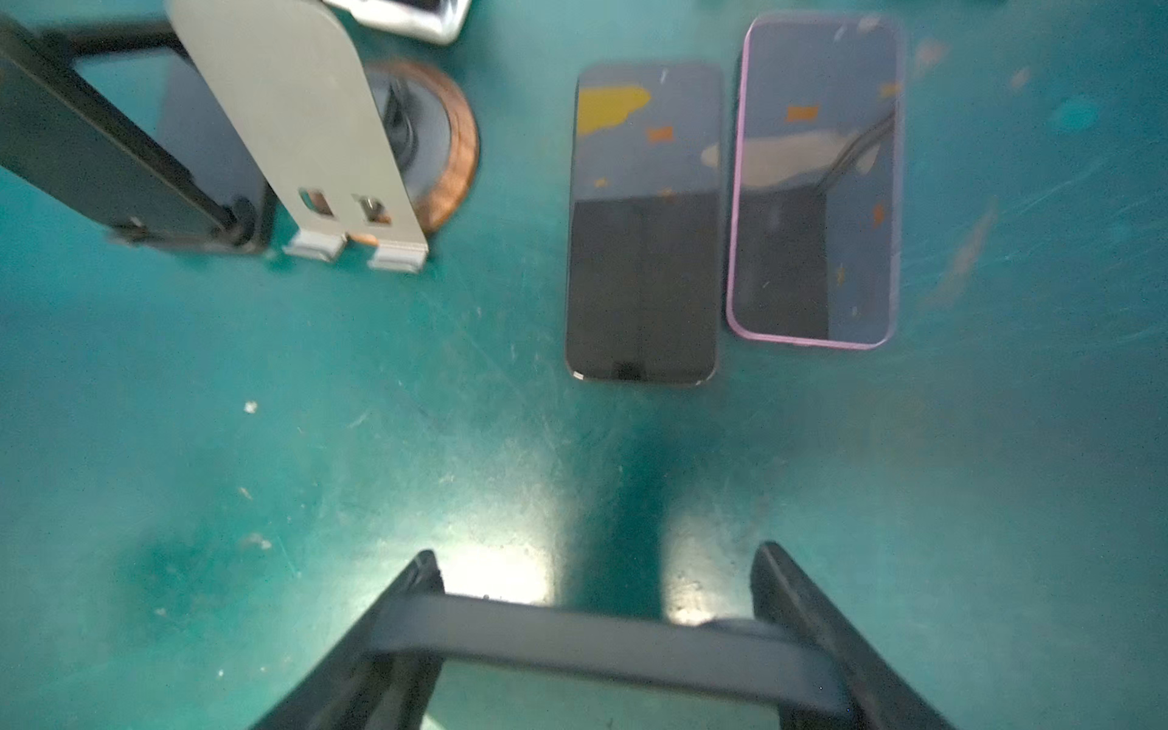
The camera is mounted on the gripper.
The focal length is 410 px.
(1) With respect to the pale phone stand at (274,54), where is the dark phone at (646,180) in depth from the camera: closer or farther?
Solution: farther
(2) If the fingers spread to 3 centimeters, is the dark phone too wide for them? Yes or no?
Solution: yes
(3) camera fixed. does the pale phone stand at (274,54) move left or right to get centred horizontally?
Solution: right
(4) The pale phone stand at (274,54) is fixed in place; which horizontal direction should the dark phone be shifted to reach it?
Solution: left
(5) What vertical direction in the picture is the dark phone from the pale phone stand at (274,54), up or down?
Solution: down
